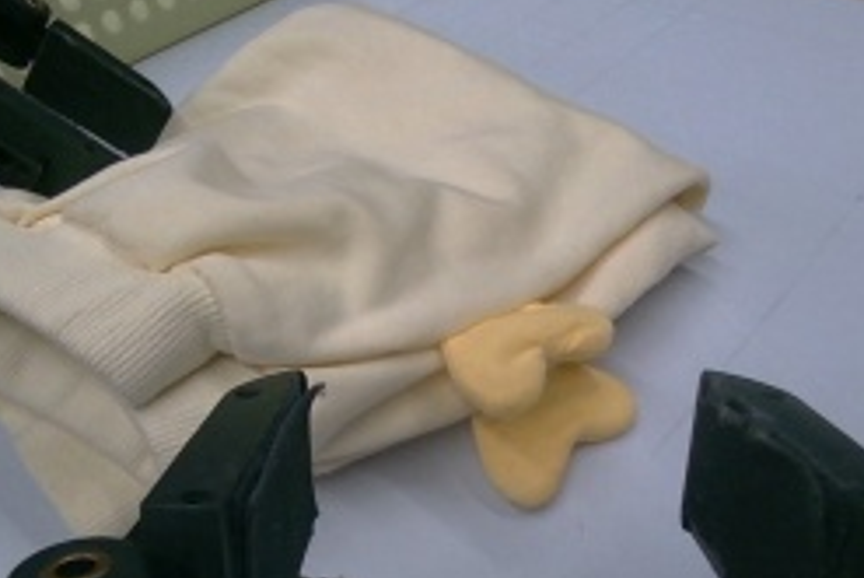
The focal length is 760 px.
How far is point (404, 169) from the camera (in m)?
0.223
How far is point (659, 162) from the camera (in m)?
0.233
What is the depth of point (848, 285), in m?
0.228
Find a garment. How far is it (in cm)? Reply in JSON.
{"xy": [348, 211], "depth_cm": 18.0}
